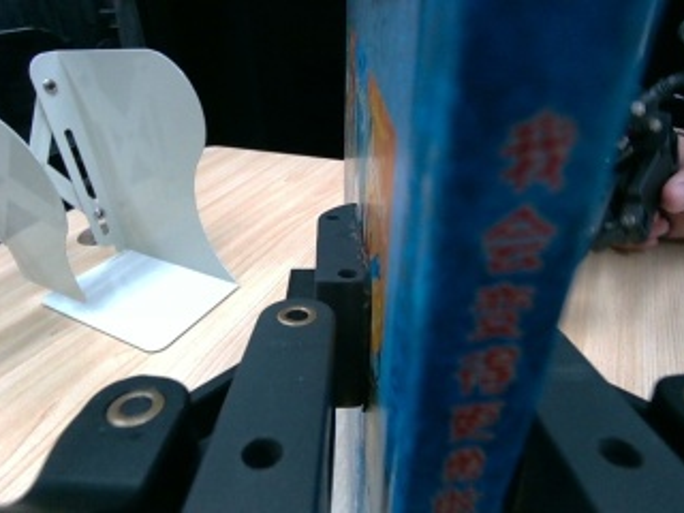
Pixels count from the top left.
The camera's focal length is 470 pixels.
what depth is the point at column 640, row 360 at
27.3 cm
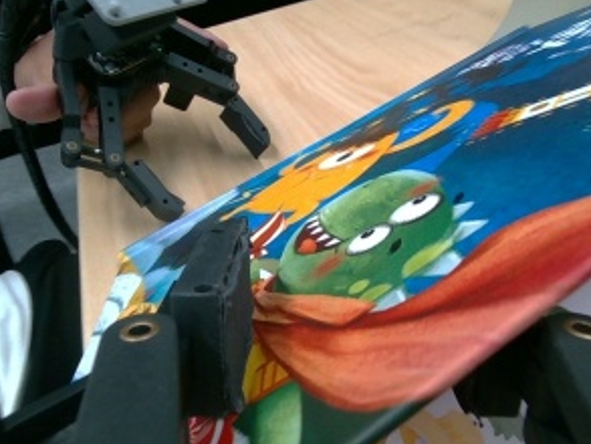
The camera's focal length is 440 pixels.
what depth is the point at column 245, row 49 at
45.4 cm
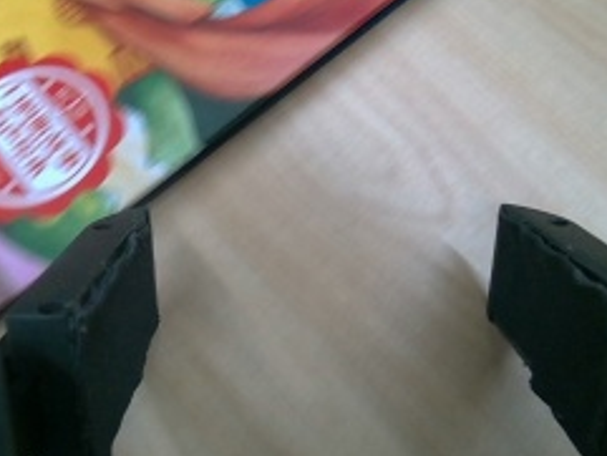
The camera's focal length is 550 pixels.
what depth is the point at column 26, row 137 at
11.6 cm
